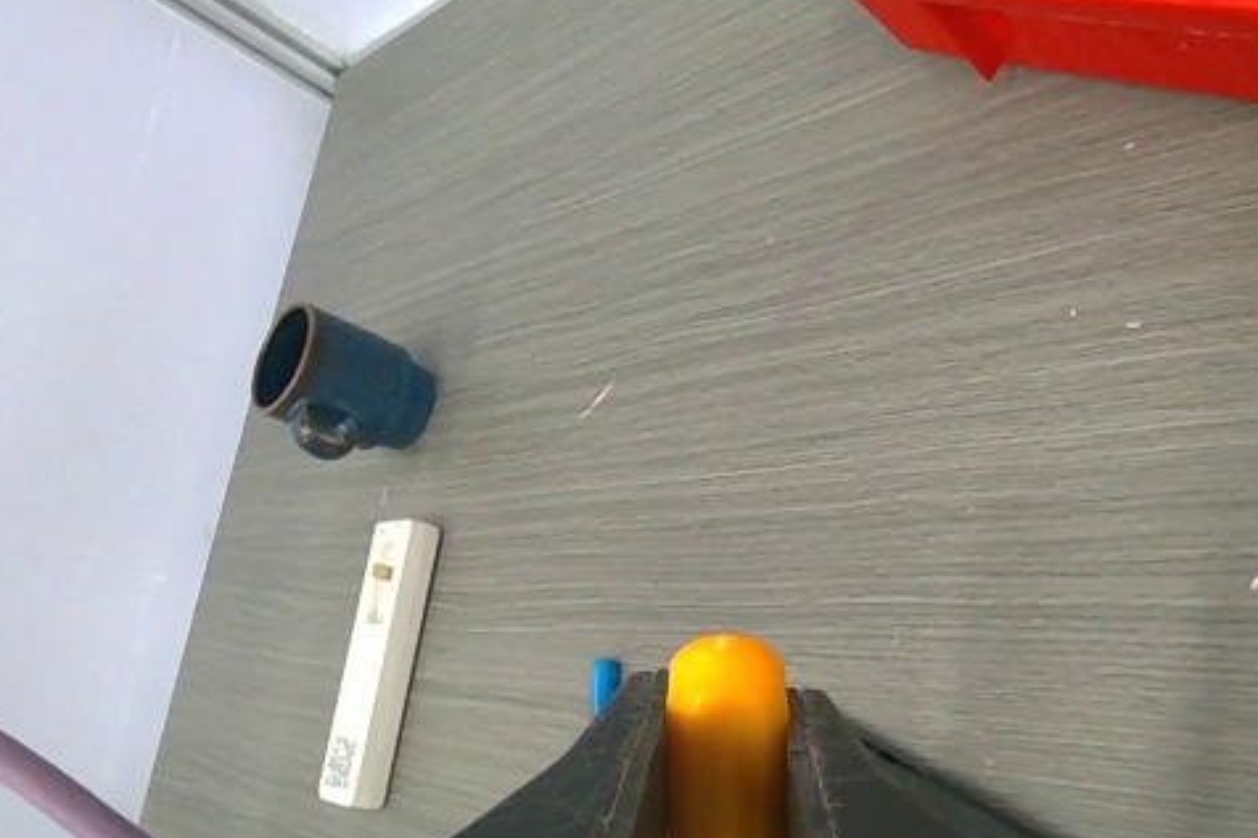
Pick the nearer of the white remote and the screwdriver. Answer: The screwdriver.
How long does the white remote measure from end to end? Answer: 14.7 cm.
